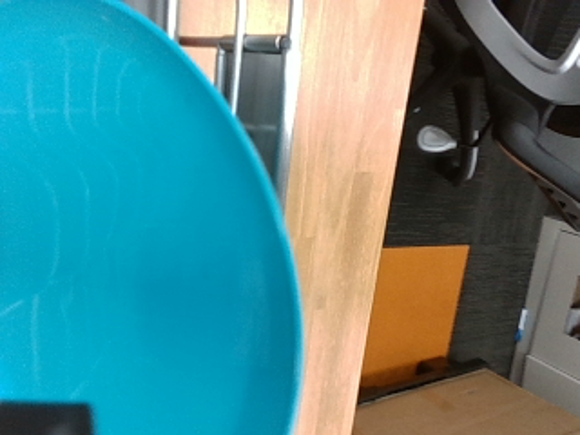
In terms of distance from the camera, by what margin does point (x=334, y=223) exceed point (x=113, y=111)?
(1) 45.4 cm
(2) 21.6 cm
(2) 21.6 cm
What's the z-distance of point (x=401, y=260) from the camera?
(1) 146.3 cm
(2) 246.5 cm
(1) 146.3 cm
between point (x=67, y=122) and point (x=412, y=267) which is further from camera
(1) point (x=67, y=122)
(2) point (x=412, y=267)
(2) point (x=412, y=267)
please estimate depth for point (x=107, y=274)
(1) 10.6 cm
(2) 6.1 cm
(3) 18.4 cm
(3) 18.4 cm
